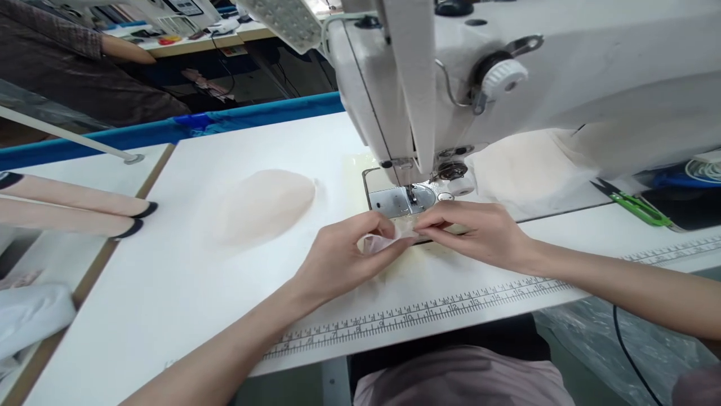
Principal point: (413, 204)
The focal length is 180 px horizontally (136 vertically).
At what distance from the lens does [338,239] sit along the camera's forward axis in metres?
0.15

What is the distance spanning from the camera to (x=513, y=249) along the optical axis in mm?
155

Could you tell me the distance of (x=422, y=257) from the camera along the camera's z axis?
0.744ft

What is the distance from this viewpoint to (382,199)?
27.7cm

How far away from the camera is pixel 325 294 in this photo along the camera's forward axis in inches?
6.00

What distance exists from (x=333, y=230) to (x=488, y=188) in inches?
8.76

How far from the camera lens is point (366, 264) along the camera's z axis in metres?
0.16

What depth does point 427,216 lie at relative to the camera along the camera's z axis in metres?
0.17

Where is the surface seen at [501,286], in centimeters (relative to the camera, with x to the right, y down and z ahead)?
(10.1, 12.6, 20.7)

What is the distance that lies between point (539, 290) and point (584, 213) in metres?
0.16

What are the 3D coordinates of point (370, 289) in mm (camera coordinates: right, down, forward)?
(-50, 134, 213)

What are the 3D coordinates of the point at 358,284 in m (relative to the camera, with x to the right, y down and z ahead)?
(-0.048, 0.093, 0.156)

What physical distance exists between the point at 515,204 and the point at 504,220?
0.12m

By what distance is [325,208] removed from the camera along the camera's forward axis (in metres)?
0.28

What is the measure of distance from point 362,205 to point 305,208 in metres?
0.09

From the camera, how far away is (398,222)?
0.26m
